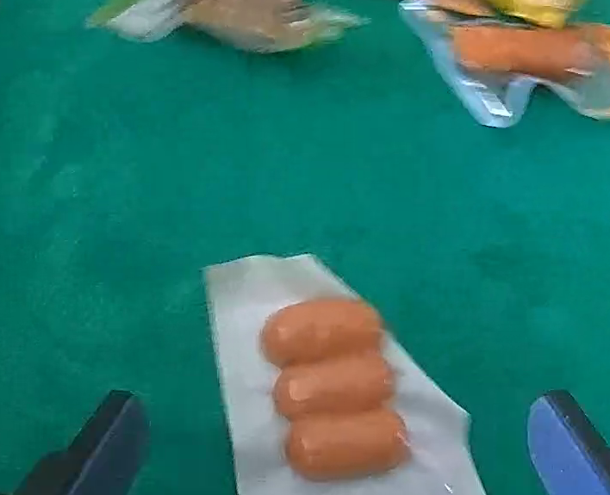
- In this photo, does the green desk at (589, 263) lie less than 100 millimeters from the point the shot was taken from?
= no
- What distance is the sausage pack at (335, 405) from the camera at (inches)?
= 5.7
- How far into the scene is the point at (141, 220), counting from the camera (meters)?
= 0.173
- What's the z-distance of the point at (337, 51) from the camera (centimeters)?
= 22.9
